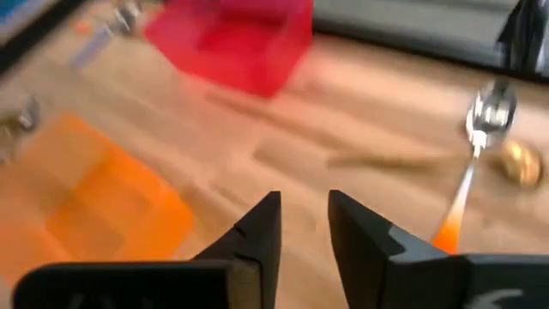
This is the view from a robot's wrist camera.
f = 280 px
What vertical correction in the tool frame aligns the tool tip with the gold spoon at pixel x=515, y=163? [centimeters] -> Move 3cm down.
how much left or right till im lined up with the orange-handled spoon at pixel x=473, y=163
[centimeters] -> It's 16cm to the right.
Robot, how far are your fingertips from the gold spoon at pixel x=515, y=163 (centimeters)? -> 22cm.
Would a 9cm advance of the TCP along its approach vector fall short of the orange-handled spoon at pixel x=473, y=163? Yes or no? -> Yes
